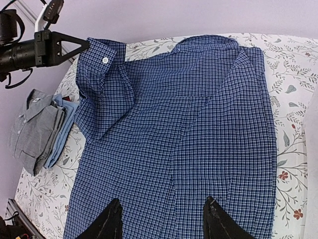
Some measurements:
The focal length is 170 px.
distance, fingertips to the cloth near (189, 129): 23.1 centimetres
